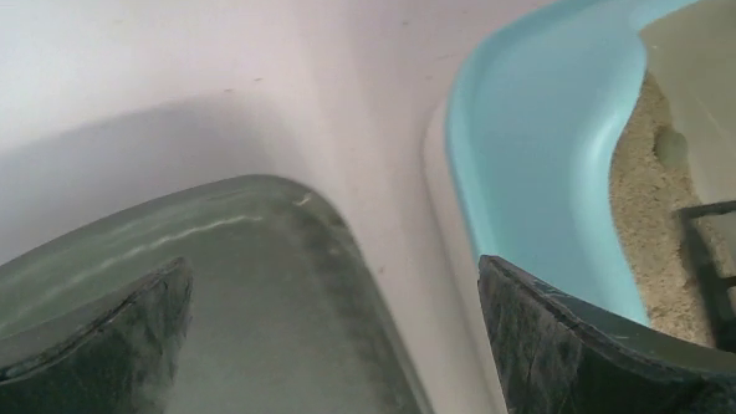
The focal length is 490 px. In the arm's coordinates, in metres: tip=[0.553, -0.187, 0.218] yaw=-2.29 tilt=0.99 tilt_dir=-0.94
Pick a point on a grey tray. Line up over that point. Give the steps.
Grey tray: pixel (297, 407)
Where the gripper would land: (249, 256)
Error right in the image ≈ 0.035 m
Error up in the image ≈ -0.108 m
Image right, in the arm's axes = (cos(yaw), sin(yaw)) = (cos(-2.29), sin(-2.29)) = (-0.659, -0.752)
Image up, in the arm's axes = (-sin(yaw), cos(yaw)) = (0.752, -0.659)
Move = error right · image right + error up · image up = 0.035 · (-0.659, -0.752) + (-0.108) · (0.752, -0.659) = (-0.104, 0.045) m
Goal = tip + move = (0.553, -0.187) + (-0.104, 0.045) = (0.449, -0.142) m
Distance to move = √((-0.104)² + 0.045²) = 0.113 m
Lined up before the move (within 0.02 m)? 0.113 ≥ 0.02, so no
